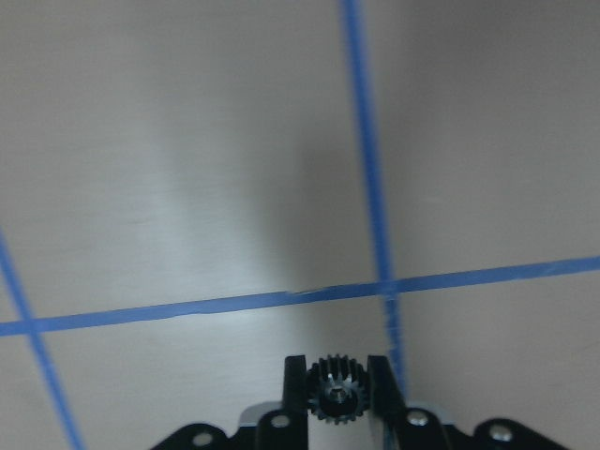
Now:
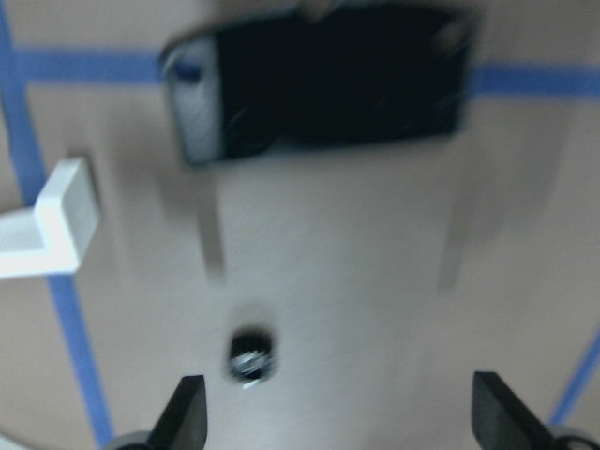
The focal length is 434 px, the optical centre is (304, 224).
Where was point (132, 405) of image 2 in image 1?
out of view
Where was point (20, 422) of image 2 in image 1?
out of view
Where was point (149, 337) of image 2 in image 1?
out of view
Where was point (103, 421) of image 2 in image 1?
out of view
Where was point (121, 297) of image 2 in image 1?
out of view
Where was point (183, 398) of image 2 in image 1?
on the gripper
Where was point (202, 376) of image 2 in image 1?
on the gripper
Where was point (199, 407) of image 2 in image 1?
on the gripper
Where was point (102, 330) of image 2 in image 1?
out of view
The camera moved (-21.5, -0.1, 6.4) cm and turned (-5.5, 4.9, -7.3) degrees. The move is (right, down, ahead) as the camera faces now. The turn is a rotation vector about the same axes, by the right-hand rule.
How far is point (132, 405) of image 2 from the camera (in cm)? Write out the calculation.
Same point in image 1: out of view, so can't triangulate
Estimated depth ~ 25.1 cm
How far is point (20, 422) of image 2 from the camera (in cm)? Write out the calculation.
Same point in image 1: out of view, so can't triangulate
Estimated depth ~ 25.1 cm
